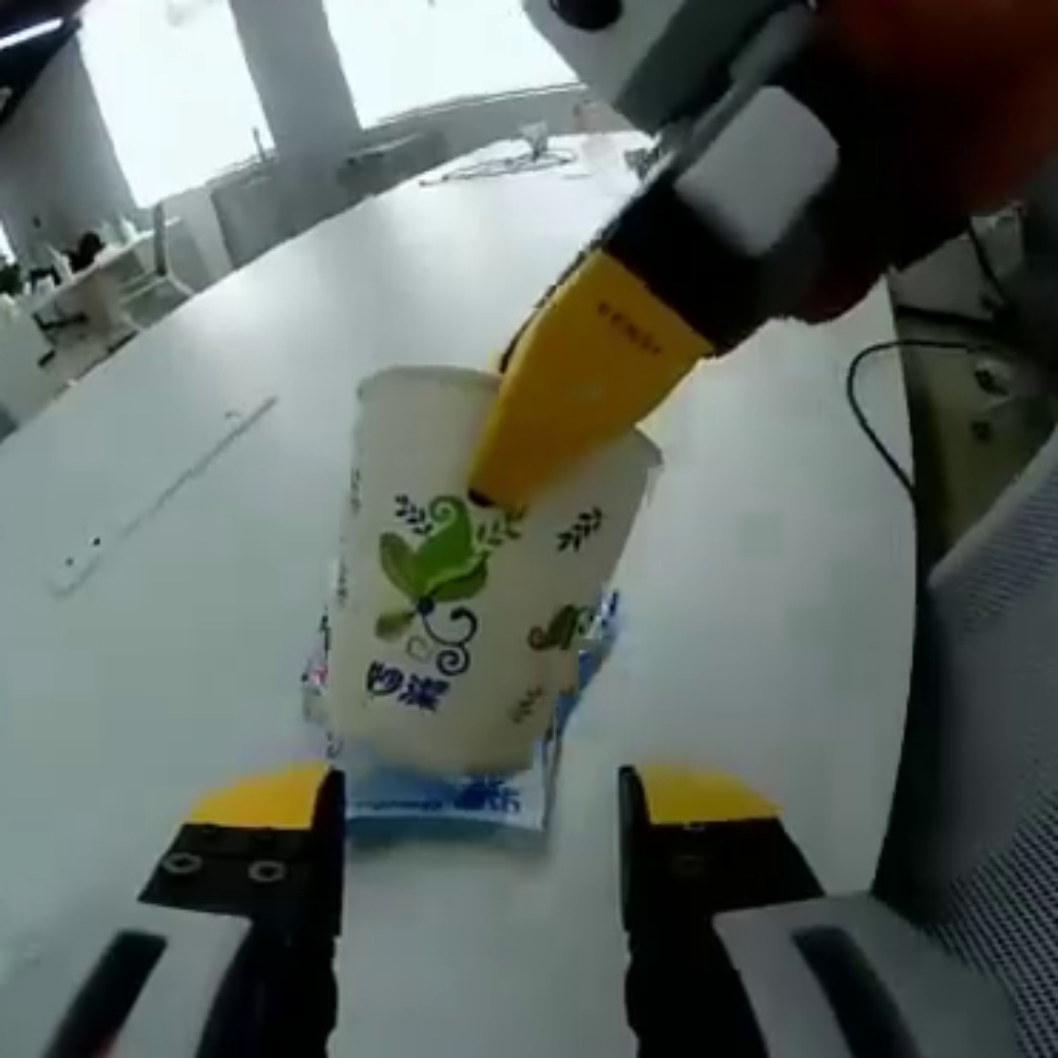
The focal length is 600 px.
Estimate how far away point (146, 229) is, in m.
3.310
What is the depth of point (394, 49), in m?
2.168
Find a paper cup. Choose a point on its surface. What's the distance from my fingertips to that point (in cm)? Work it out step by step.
Where the fingertips would meet: at (472, 740), depth ~ 12.4 cm
Paper cup: at (460, 600), depth ~ 11.4 cm
Ahead = object depth - fingertip depth = 11.4 - 12.4 = -1.0 cm
Right of the fingertips ~ -0.2 cm
Down from the fingertips ~ -3.3 cm
Total distance = sqrt(ahead**2 + right**2 + down**2) = sqrt((-1.0)**2 + (-0.2)**2 + (-3.3)**2) = 3.5 cm
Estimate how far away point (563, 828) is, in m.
0.222
